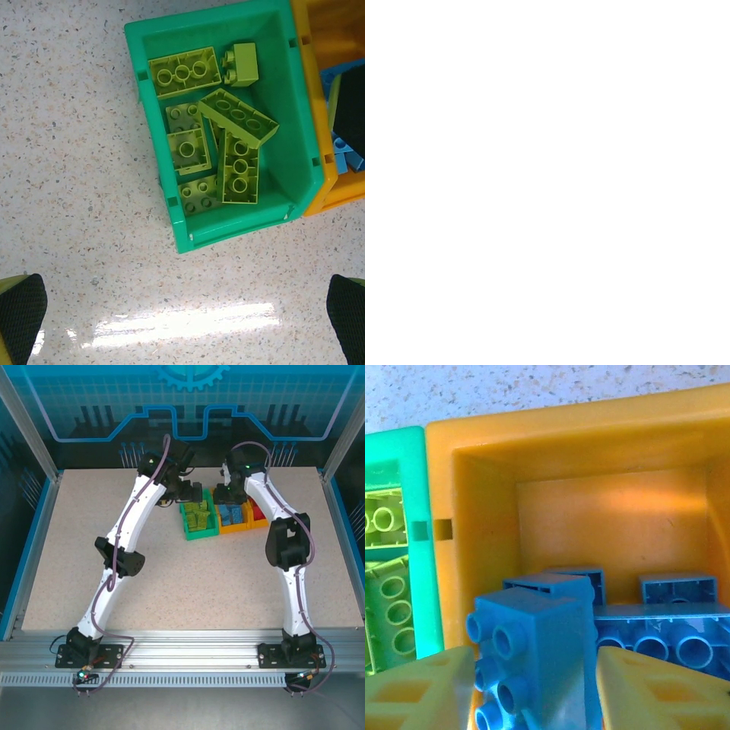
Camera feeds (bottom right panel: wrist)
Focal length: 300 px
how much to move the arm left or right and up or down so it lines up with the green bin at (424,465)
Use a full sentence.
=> You point straight at the green bin at (424,465) after moving 3.7 centimetres to the left and 5.4 centimetres up.
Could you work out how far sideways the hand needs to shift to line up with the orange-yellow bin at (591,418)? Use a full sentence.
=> I need to move sideways to line up with the orange-yellow bin at (591,418), and the move is 1.6 centimetres to the right.
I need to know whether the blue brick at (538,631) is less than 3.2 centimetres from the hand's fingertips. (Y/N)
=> Y
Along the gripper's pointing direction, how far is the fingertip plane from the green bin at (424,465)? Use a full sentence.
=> The forward offset of the green bin at (424,465) from the gripper's fingertips along the approach axis is 3.3 centimetres.
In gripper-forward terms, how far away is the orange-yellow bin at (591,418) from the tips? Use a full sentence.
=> To be level with the orange-yellow bin at (591,418), the gripper must still advance 2.4 centimetres.
